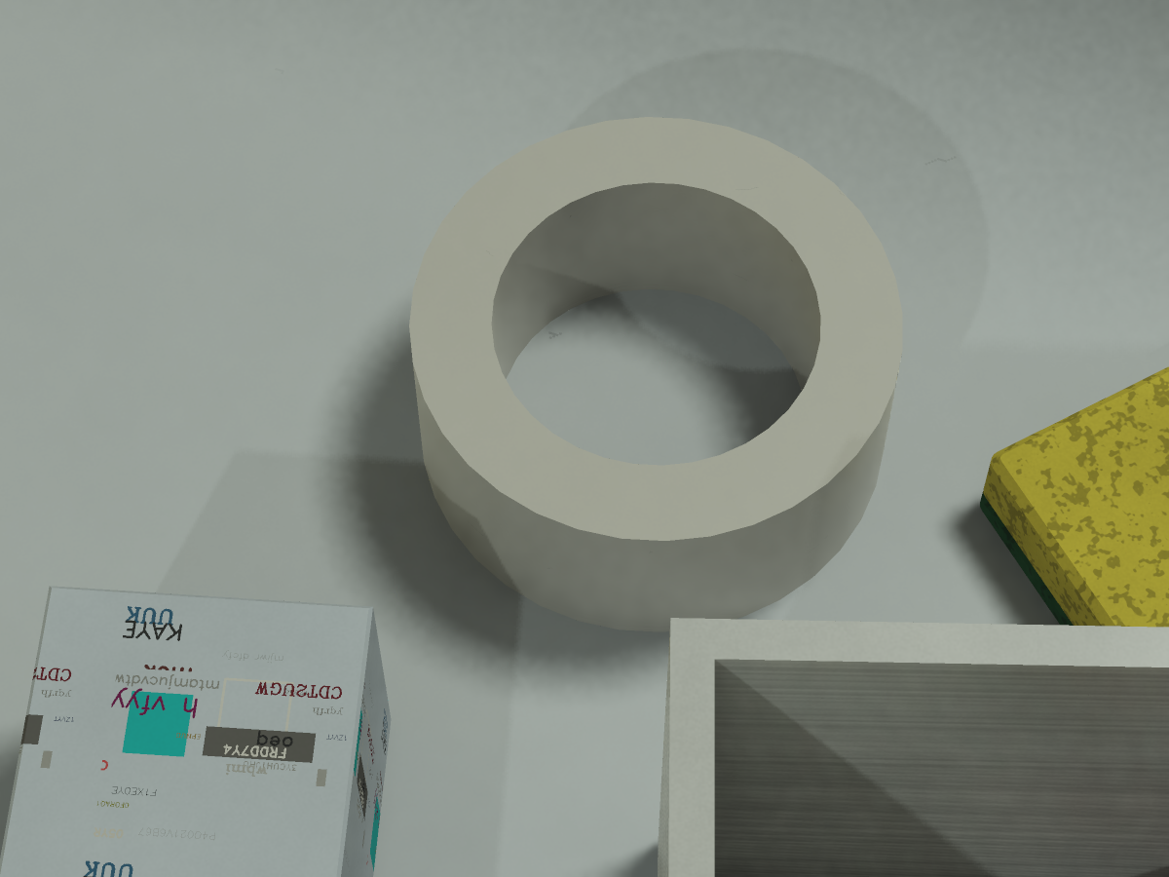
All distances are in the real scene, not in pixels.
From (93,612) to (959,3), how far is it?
0.30 m

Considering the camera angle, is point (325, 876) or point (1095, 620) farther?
point (1095, 620)

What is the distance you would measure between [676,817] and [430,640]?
159mm

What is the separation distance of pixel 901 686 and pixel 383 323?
0.702 ft

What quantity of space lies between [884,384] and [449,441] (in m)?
0.10

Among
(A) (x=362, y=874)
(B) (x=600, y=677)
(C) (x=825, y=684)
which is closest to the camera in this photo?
(C) (x=825, y=684)

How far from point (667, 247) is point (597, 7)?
0.303ft

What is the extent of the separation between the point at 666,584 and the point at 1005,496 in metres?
0.08

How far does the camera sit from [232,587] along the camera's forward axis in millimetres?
674

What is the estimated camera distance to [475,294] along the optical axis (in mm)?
656

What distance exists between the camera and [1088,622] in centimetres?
65.0

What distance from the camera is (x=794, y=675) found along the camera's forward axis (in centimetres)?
53.9

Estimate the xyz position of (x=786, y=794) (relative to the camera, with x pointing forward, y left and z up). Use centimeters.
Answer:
(59.3, -4.2, -7.5)

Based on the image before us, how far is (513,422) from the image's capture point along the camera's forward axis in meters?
0.64

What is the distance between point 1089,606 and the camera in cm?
64.6

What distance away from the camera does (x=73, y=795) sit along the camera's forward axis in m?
0.58

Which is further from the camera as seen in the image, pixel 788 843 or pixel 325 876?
pixel 788 843

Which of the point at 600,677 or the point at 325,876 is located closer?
the point at 325,876

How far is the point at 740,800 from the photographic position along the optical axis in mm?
596

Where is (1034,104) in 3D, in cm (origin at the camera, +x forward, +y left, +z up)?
(74.0, -11.8, 8.7)

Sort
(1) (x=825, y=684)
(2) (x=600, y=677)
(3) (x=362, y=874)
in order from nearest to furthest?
(1) (x=825, y=684) → (3) (x=362, y=874) → (2) (x=600, y=677)

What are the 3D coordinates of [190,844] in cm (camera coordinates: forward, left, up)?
(57.6, 8.0, -8.3)

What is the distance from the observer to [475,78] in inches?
29.32
